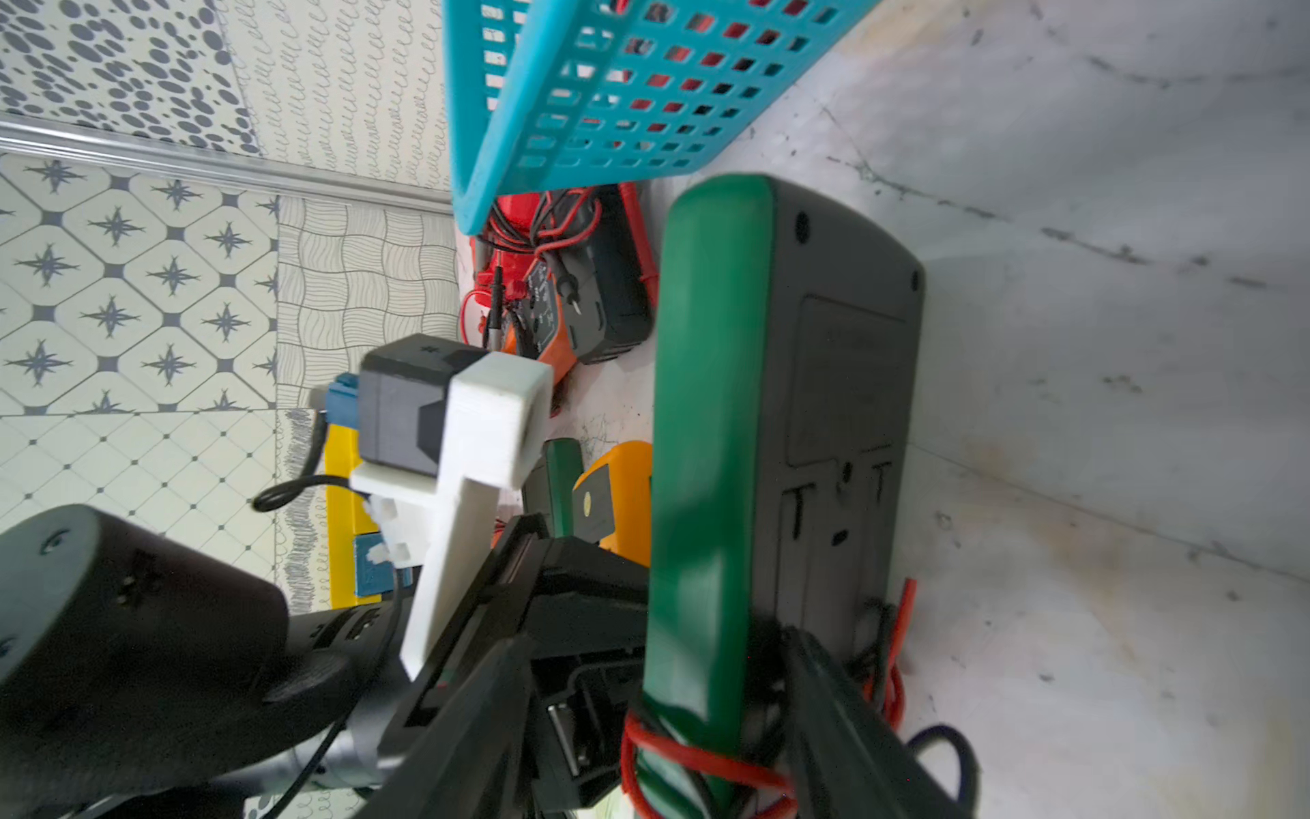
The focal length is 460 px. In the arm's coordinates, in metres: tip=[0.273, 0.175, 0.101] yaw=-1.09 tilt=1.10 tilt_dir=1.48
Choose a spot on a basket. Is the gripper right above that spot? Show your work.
Basket: pixel (593, 92)
Where the gripper would land: (670, 659)
Error right in the picture ~ -0.039 m
Error up in the picture ~ 0.139 m
Picture right, in the arm's axes = (cos(yaw), sin(yaw)) = (cos(-1.09), sin(-1.09)) = (0.462, -0.887)
Picture up, in the arm's axes = (-sin(yaw), cos(yaw)) = (0.887, 0.462)
Move = error right * picture right + error up * picture up = -0.039 * (0.462, -0.887) + 0.139 * (0.887, 0.462) = (0.105, 0.099) m
New position = tip + move = (0.273, 0.175) + (0.105, 0.099) = (0.378, 0.274) m
Distance to move = sqrt(0.105**2 + 0.099**2) = 0.144 m
Lined up (within 0.02 m)? 0.144 >= 0.02, so no
